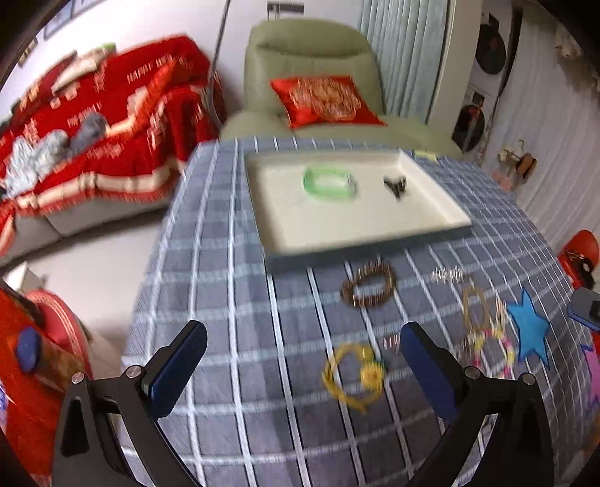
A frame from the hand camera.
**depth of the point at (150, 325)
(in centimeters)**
15.8 cm

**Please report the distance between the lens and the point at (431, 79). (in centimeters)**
80.6 cm

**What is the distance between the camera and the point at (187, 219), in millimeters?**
238 mm

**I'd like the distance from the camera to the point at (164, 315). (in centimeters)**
16.7 cm

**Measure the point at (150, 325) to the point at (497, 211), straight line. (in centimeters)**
56.0 cm

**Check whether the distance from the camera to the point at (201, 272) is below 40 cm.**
Yes

